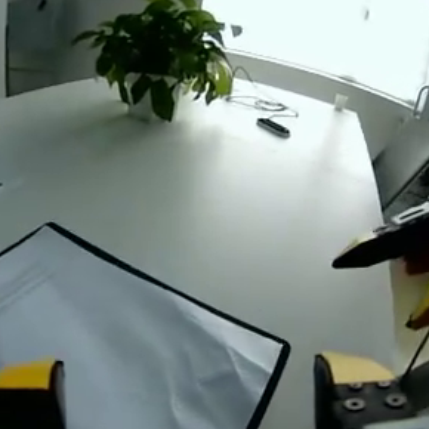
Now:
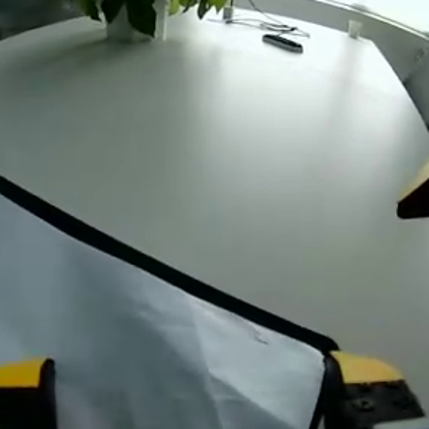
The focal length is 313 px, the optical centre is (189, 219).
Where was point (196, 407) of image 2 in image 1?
[220, 363]
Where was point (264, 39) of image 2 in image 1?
[257, 122]
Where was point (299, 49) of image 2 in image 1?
[287, 134]
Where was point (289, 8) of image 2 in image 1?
[282, 79]
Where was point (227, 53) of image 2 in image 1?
[226, 137]
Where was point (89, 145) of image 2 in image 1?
[138, 220]
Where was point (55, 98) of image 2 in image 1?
[101, 174]
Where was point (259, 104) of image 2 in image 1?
[251, 193]
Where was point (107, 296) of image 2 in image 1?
[170, 313]
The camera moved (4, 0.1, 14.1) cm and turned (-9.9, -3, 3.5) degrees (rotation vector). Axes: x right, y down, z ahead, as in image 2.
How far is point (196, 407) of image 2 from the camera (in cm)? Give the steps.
Match in image 1: (220, 363)
Lens distortion: too large to triangulate
Estimated depth ≈ 10.2 cm
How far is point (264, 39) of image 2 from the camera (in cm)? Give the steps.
Match in image 1: (257, 122)
Lens distortion: too large to triangulate
Estimated depth ≈ 66.8 cm
